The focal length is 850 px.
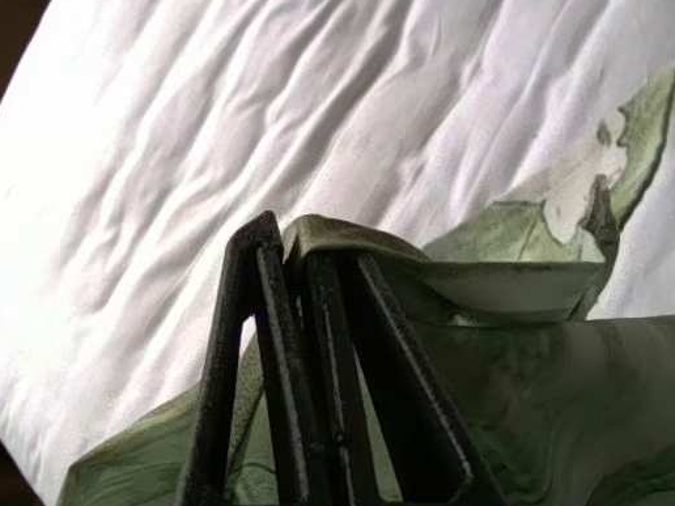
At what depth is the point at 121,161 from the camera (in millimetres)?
666

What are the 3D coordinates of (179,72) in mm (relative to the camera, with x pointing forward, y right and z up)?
(647, -123, 140)

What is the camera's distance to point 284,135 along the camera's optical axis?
0.56 metres

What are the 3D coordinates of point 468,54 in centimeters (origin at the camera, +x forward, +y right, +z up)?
(48.5, 7.2, 11.1)

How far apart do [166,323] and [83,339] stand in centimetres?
9.6

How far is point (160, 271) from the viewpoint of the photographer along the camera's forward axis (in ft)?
1.96

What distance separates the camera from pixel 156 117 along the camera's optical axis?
0.65 metres

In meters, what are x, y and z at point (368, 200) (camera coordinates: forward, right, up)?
(0.498, 0.017, 0.030)

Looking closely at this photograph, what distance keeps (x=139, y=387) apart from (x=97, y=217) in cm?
16.0

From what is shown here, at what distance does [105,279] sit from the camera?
2.091ft

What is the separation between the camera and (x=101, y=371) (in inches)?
23.88

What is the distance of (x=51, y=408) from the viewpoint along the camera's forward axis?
2.083 feet

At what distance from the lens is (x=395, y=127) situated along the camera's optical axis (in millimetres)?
503

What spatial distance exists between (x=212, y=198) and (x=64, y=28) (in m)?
0.32

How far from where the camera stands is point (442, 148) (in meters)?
0.48
